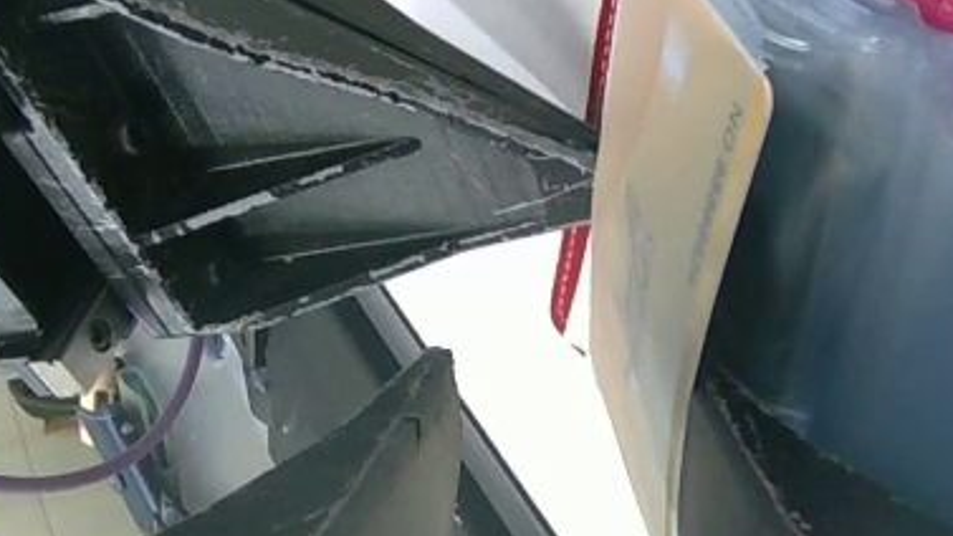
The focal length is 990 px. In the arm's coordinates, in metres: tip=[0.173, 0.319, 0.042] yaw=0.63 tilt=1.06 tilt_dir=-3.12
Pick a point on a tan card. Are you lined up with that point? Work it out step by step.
Tan card: pixel (686, 92)
Where the gripper would land if it went straight down: (615, 351)
Offset right in the image ≈ 0.018 m
Offset up in the image ≈ 0.044 m
Image right, in the arm's axes = (cos(yaw), sin(yaw)) = (cos(0.63), sin(0.63)) = (0.808, 0.589)
Image up, in the arm's axes = (-sin(yaw), cos(yaw)) = (-0.589, 0.808)
Move = offset right × image right + offset up × image up = 0.018 × (0.808, 0.589) + 0.044 × (-0.589, 0.808) = (-0.011, 0.046) m
Goal = tip + move = (0.173, 0.319) + (-0.011, 0.046) = (0.162, 0.365) m
Distance to move = √((-0.011)² + 0.046²) = 0.047 m
Lined up (within 0.02 m)? 0.047 ≥ 0.02, so no
